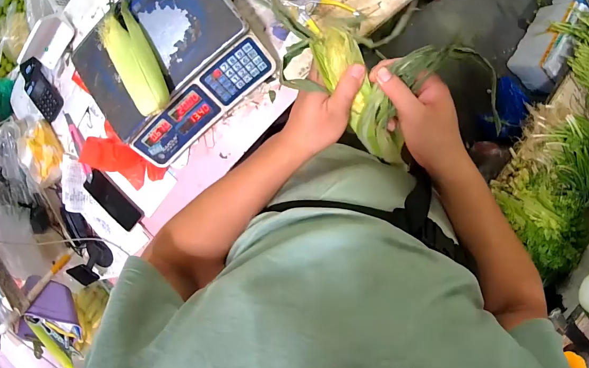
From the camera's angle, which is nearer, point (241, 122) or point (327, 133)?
point (327, 133)

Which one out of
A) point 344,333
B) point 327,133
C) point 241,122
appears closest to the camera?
point 344,333

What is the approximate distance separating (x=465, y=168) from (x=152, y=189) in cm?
63.7

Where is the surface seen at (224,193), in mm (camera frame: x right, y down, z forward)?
(-86, 13, 395)

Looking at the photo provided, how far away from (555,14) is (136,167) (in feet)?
6.581

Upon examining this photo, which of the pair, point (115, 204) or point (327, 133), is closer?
point (327, 133)

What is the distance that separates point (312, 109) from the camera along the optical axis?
0.370 m

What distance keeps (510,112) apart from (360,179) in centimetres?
138.9

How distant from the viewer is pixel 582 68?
802 millimetres

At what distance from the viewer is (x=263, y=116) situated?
666 millimetres

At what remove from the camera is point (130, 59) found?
0.479 meters

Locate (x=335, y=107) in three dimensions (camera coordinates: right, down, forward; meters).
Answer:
(0.045, -0.084, 0.355)

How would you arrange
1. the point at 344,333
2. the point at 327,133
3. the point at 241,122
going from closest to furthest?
the point at 344,333 < the point at 327,133 < the point at 241,122

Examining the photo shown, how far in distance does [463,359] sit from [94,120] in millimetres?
799

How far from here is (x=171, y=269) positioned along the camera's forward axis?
0.370m

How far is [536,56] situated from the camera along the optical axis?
112.4cm

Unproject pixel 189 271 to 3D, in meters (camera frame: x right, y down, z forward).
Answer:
(-0.130, 0.107, 0.375)

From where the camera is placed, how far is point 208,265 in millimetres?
379

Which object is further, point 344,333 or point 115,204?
point 115,204

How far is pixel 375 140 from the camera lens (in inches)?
15.50

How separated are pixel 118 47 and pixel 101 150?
0.230 m

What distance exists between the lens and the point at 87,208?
2.323 feet

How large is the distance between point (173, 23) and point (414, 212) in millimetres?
501
